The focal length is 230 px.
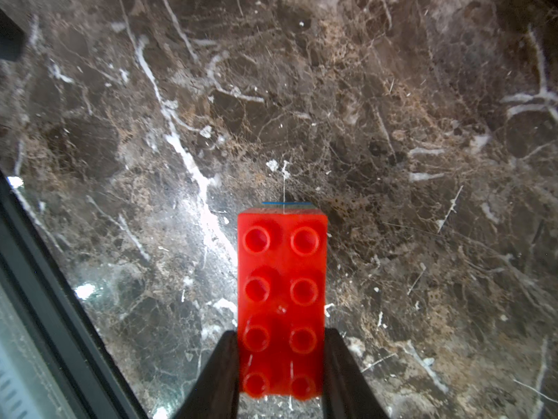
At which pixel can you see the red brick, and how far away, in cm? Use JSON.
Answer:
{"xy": [282, 283], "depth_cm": 8.2}

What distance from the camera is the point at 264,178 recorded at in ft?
0.625

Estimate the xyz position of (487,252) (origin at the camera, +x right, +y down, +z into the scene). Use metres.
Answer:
(0.147, 0.028, 0.164)

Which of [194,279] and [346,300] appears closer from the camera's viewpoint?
[346,300]

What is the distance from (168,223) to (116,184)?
2.43 inches

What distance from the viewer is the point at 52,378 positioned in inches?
8.91

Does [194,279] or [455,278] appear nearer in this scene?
[455,278]

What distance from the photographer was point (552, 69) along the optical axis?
15.6 centimetres

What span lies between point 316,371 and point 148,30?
268mm

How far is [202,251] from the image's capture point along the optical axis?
20.1cm

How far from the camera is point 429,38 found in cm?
16.8

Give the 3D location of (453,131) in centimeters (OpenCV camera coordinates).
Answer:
(12.5, -5.2, 16.6)

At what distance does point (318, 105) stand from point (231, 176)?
0.088 m

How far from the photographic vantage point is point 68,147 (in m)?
0.223

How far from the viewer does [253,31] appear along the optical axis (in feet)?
0.624

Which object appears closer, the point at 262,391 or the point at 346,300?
the point at 262,391

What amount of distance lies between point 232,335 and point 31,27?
0.336 m

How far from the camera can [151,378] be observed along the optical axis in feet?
0.697
